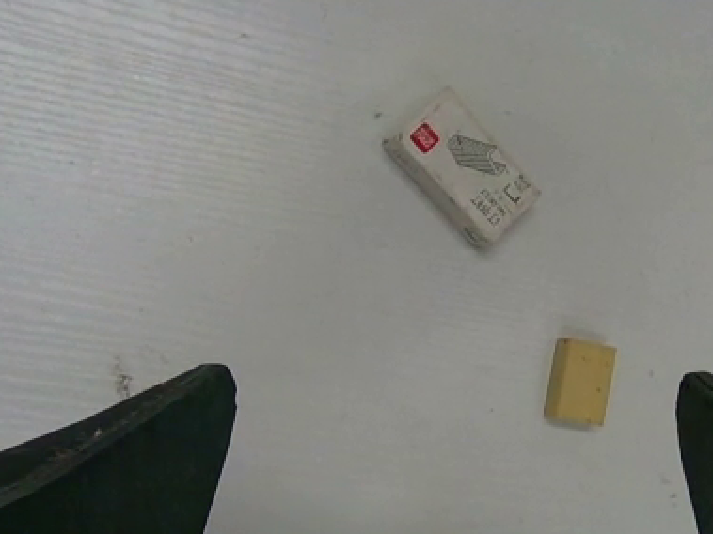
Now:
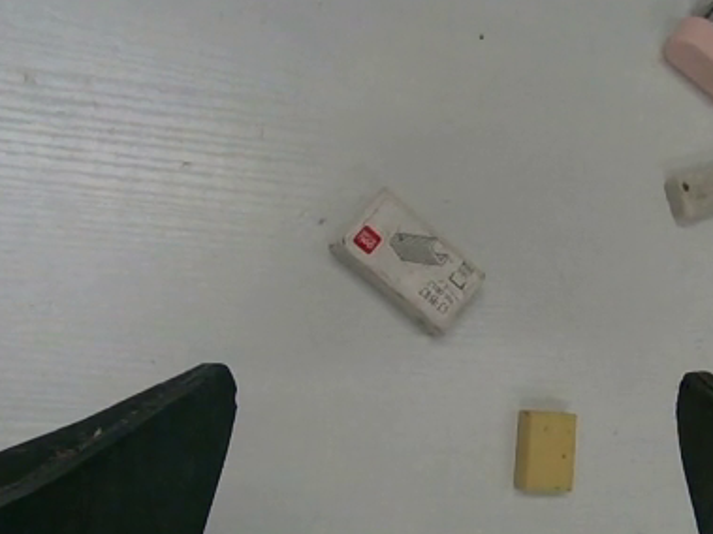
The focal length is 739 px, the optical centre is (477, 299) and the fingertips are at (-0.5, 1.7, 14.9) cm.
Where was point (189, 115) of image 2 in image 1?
out of view
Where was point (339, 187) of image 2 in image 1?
[400, 80]
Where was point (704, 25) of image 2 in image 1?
out of view
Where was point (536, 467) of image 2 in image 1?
[568, 398]
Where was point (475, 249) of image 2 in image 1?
[532, 163]
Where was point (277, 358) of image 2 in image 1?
[318, 251]
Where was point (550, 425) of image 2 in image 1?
[588, 356]
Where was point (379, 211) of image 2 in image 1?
[439, 110]
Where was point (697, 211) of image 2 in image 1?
out of view
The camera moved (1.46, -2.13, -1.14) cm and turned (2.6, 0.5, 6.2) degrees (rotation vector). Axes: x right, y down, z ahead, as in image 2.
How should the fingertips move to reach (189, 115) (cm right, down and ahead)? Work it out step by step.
Same point in image 1: out of view, so can't triangulate
Estimated depth ~ 27.4 cm
Right of the camera = (x - centre x) * depth / focal length = (189 - 477) * 27.4 / 739 = -10.7 cm
Down from the camera = (y - centre y) * depth / focal length = (115 - 299) * 27.4 / 739 = -6.8 cm
Offset = (right, down, depth) - fingertips = (-10.7, -6.8, 27.4) - (-0.5, 1.7, 14.9) = (-10.2, -8.5, 12.5) cm
Would the fingertips close on that exact spot? no
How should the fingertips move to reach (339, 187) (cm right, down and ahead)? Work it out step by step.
Same point in image 1: (400, 80)
Lens distortion: small
With the camera's turn undone = (400, 80) rotated by (-2.6, -0.5, -6.2) degrees = (373, 126)
Disparity in y = 126 - 187 = -61 px
Pixels from centre = 126 - 299 = -173 px
Depth = (focal length * move down - pixels from centre * move ahead) / disparity = (739 * (-2.13) - (-173) * (-1.14)) / (-61) = (-1574.07 - 197.22) / (-61) = -1771.29 / (-61) = 29.0 cm
Right of the camera = (x - centre x) * depth / focal length = (339 - 477) * 29.0 / 739 = -5.4 cm
Down from the camera = (y - centre y) * depth / focal length = (187 - 299) * 29.0 / 739 = -4.4 cm
Offset = (right, down, depth) - fingertips = (-5.4, -4.4, 29.0) - (-0.5, 1.7, 14.9) = (-4.9, -6.1, 14.1) cm
Would the fingertips close on that exact spot? no
